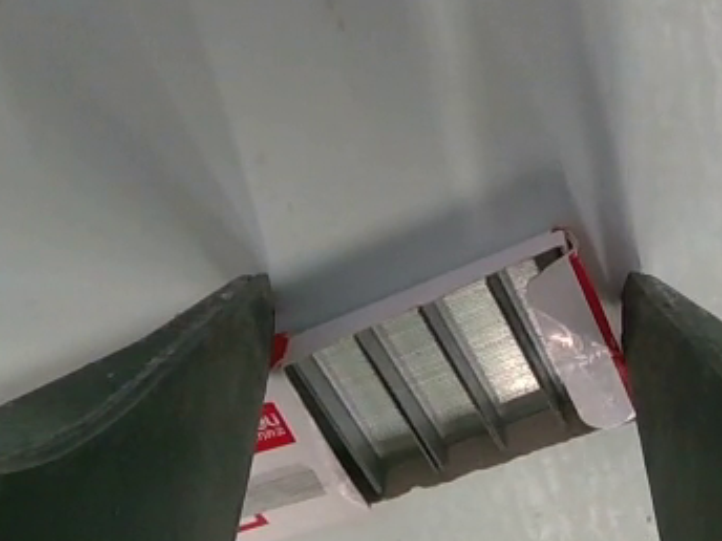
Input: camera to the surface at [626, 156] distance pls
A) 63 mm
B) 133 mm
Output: B
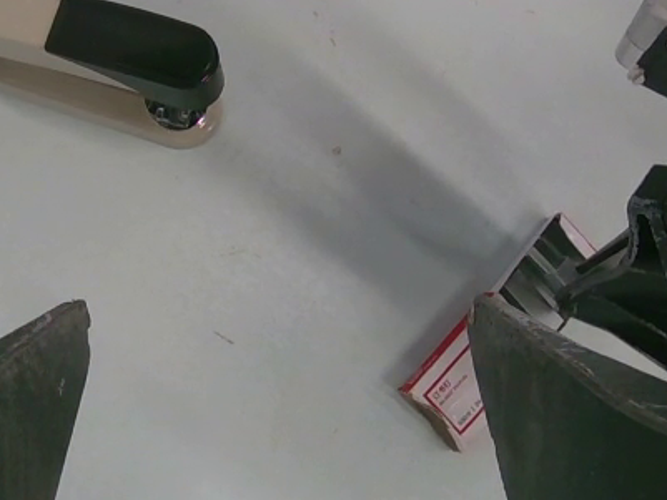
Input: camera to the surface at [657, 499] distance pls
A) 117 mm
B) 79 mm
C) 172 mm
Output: B
